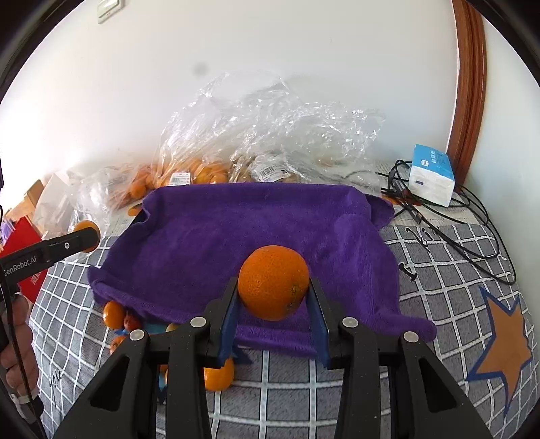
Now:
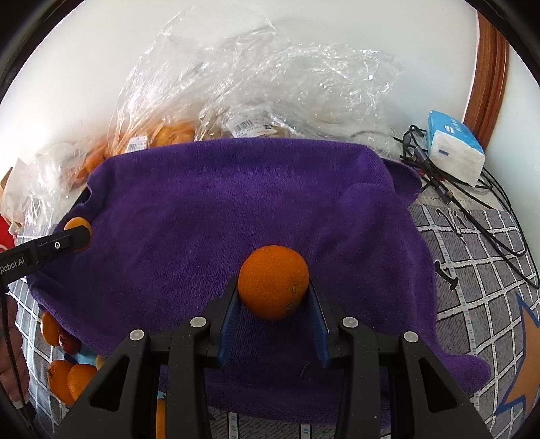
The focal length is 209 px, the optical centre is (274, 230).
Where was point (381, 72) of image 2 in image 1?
[369, 123]
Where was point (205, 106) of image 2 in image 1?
[236, 152]
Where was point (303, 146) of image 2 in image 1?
[309, 188]
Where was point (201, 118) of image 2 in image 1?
[232, 161]
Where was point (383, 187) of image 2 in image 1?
[360, 216]
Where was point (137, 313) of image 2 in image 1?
[199, 297]
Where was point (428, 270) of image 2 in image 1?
[392, 268]
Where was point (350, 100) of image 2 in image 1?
[345, 147]
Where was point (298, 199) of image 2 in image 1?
[306, 225]
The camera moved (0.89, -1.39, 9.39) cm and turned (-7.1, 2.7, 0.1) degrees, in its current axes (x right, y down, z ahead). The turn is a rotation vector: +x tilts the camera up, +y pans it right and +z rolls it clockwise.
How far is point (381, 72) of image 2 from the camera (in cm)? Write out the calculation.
Same point in image 1: (369, 123)
Lens distortion: too large to triangulate
Depth ≈ 18.9 cm
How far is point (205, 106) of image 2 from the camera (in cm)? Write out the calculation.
Same point in image 1: (236, 152)
Lens distortion: too large to triangulate
Depth ≈ 25.4 cm
